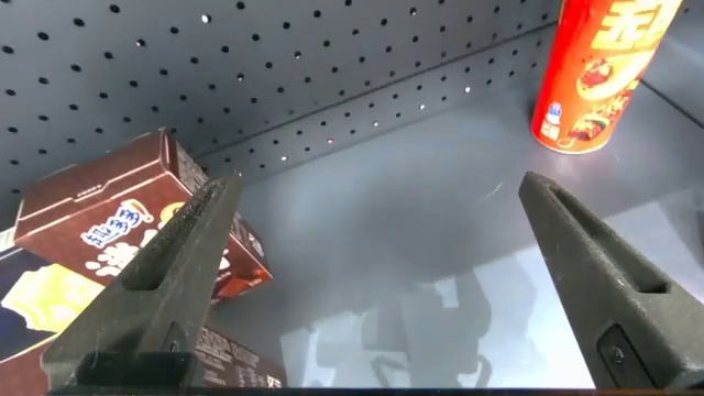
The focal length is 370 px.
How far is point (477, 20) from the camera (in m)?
0.314
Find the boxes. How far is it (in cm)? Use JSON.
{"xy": [121, 220], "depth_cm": 20.1}
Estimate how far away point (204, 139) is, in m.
0.323
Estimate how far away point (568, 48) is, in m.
0.258
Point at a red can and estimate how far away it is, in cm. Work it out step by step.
Position in the image: (586, 73)
Edges: (553, 42), (636, 85)
Apparent size = sqrt((636 - 553)^2 + (85 - 42)^2) = 93 px
Physical size ≈ 6.5 cm
Depth = focal length * physical size / apparent size = 370 * 6.5 / 93 = 25.9 cm
